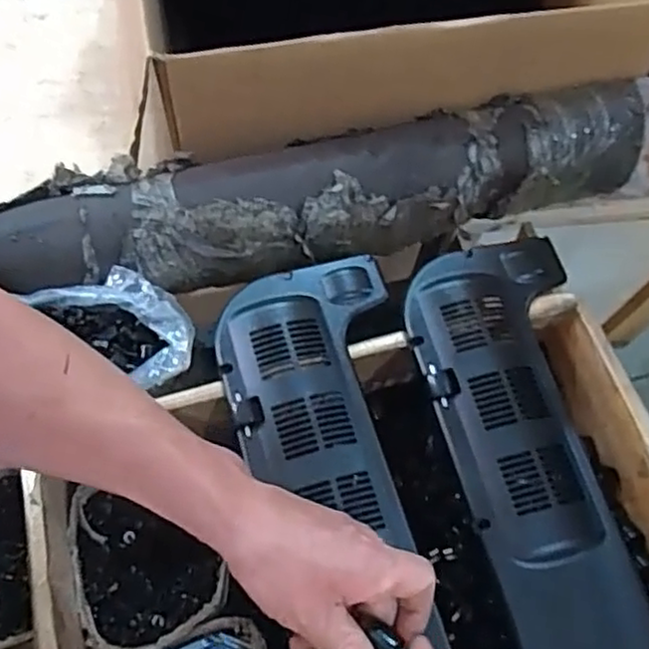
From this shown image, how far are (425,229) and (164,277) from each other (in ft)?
0.87

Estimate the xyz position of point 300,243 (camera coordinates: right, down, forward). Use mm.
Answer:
(-24, -80, 681)

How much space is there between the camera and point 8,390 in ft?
1.27

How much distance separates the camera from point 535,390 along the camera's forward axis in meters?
0.60

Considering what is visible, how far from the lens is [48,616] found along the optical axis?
0.52 meters

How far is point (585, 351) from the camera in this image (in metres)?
0.65

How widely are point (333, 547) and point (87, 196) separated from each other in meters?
0.43

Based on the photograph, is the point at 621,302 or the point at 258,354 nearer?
the point at 258,354

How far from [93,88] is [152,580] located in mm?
686

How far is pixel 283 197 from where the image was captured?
66.2cm

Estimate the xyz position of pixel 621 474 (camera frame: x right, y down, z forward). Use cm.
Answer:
(27.0, 13.6, 64.6)

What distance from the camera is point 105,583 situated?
2.094ft

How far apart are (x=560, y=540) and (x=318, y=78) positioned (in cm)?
47.0

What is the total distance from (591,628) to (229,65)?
563 millimetres

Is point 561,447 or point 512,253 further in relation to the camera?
point 512,253

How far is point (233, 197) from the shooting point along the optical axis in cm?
65.5

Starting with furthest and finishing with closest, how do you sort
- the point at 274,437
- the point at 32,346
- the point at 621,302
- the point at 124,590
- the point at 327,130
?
the point at 621,302 > the point at 327,130 > the point at 124,590 > the point at 274,437 > the point at 32,346

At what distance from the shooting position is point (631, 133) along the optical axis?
750 mm

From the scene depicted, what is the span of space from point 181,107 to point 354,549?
17.87 inches

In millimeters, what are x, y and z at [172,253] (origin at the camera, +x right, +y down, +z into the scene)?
(-147, -69, 668)

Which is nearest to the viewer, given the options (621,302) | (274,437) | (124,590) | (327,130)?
(274,437)

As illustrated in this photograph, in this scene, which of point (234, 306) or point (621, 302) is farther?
point (621, 302)

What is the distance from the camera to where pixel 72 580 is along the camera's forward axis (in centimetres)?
60.7
